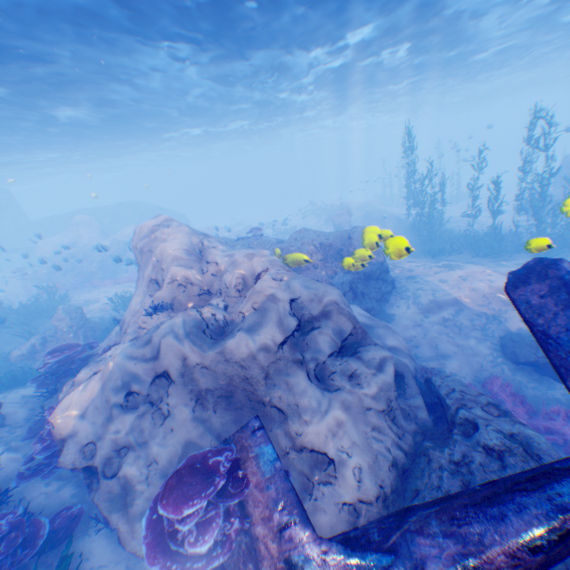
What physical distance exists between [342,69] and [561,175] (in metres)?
19.8

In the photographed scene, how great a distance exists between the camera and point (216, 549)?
159 inches

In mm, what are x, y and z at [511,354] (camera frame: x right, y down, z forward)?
(7922, 2412, 9961)

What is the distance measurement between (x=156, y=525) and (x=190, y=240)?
317 inches

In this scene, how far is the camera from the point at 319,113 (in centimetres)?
3406

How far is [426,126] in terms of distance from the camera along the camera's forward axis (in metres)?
74.4

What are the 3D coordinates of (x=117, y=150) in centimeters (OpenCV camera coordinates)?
(-2080, -1661, 3531)

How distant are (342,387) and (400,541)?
2.77 meters

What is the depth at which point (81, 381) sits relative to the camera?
7.72 metres

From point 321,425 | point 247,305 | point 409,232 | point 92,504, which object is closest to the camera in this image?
point 321,425

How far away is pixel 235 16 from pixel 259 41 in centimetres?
273

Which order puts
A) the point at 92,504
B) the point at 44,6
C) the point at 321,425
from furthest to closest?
the point at 44,6 → the point at 92,504 → the point at 321,425

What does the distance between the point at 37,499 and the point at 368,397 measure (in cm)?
840

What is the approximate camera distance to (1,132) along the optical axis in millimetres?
20734

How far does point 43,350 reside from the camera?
14359 mm

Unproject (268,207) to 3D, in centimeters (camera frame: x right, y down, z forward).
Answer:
(-405, -1896, 7012)

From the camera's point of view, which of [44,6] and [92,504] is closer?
[92,504]

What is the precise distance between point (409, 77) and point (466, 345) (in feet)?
83.4

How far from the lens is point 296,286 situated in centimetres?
692

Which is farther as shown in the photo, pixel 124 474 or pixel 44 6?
pixel 44 6

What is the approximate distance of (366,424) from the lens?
5547 mm

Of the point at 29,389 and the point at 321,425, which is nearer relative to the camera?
the point at 321,425

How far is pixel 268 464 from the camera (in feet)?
14.5
